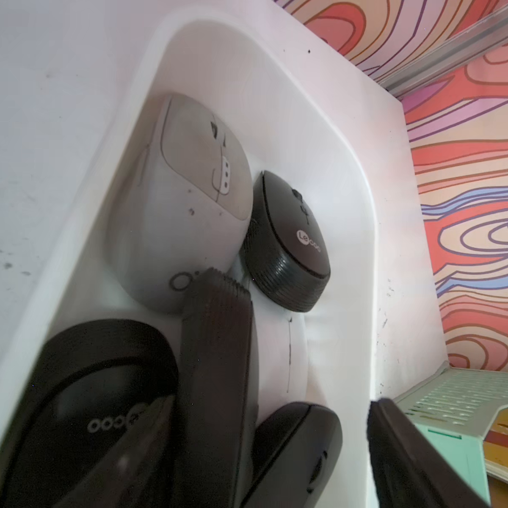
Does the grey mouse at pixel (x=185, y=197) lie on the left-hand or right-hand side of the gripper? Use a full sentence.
Measured against the claw, the grey mouse at pixel (x=185, y=197) lies left.
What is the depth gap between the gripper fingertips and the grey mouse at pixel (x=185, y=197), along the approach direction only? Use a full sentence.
Projected onto the approach axis, the distance from the fingertips to the grey mouse at pixel (x=185, y=197) comes to 2.2 in.
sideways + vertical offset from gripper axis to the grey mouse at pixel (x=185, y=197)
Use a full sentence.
The in-plane displacement from the gripper axis to the grey mouse at pixel (x=185, y=197) amounts to 1.6 in to the left and 2.1 in up.
